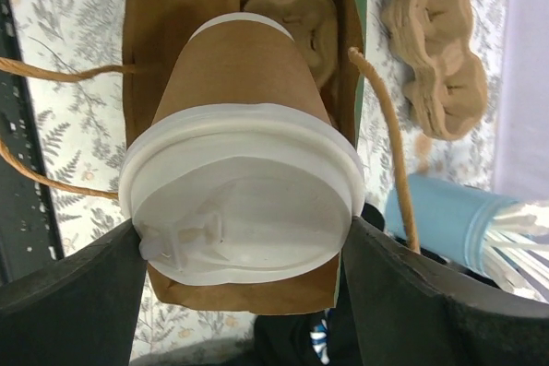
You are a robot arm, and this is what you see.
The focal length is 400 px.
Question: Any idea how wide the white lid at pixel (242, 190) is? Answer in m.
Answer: around 0.085 meters

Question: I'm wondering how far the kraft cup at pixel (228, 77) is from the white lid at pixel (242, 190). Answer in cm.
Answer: around 4.4 centimeters

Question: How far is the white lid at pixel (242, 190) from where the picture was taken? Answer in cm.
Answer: around 13.3 centimeters

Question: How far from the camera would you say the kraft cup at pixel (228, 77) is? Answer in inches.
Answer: around 5.9 inches

